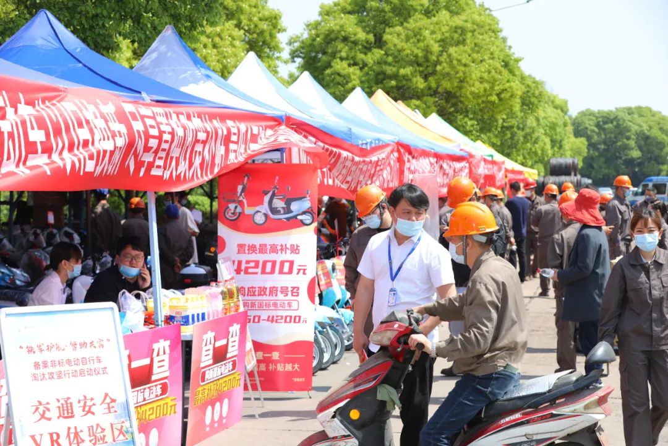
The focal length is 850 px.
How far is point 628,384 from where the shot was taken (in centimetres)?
593

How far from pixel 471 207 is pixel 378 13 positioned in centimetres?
3619

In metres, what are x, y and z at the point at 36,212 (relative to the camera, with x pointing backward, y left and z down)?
(-15.36, 5.38, -0.20)

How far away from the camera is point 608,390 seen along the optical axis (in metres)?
4.75

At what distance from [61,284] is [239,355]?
5.42 feet

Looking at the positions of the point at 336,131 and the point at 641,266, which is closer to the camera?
the point at 641,266

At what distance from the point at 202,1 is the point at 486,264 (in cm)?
1081

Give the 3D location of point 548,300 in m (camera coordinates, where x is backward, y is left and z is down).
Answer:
(-16.70, -4.21, 1.52)

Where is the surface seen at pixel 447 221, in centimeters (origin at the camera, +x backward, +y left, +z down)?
(-1158, -154, -2)

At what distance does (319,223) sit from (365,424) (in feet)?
38.6

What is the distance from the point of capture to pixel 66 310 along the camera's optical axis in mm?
5062

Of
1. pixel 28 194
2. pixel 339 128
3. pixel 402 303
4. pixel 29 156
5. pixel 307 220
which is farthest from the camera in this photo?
pixel 28 194

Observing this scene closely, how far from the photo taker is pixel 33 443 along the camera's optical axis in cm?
473

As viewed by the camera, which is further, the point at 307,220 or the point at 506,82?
the point at 506,82

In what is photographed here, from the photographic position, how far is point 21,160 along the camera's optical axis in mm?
4504

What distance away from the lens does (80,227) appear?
54.3 ft

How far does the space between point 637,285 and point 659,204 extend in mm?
6247

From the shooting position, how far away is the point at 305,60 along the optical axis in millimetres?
39688

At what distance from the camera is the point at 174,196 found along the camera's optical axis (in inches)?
548

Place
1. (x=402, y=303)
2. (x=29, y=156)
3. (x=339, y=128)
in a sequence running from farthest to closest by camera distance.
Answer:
(x=339, y=128)
(x=402, y=303)
(x=29, y=156)

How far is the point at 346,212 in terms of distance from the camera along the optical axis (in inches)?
623

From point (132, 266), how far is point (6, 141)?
2877mm

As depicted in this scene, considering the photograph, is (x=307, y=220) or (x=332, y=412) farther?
(x=307, y=220)
